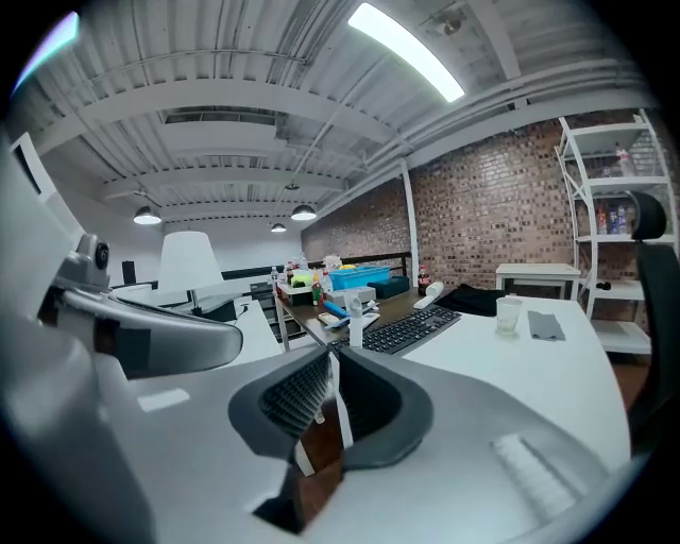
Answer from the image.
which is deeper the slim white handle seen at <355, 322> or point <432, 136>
point <432, 136>

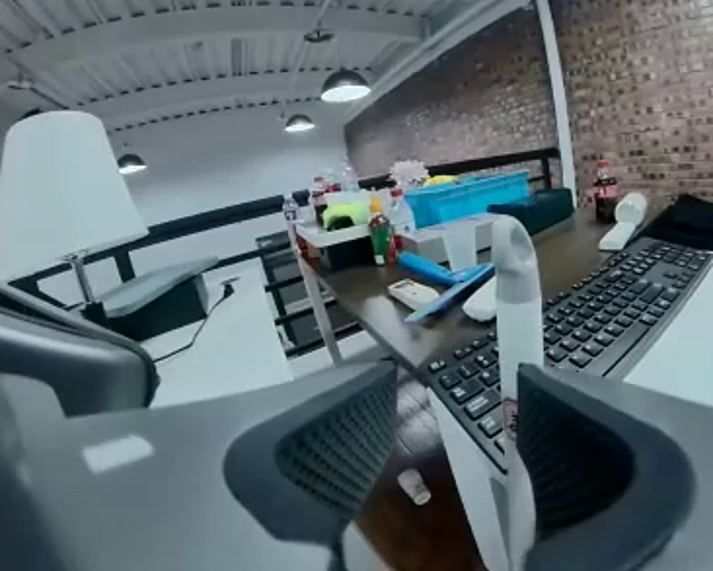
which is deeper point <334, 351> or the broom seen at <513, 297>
point <334, 351>

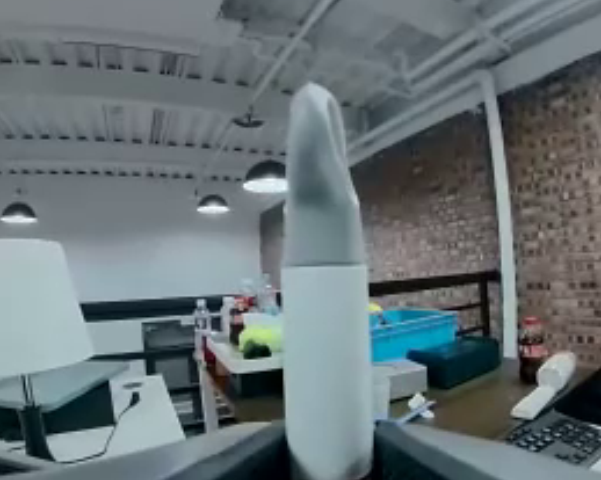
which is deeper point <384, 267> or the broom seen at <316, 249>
point <384, 267>

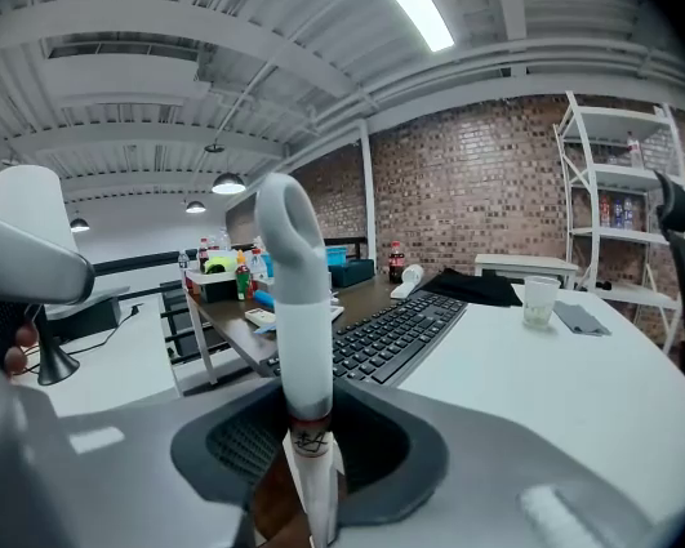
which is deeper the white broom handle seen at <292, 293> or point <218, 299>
point <218, 299>

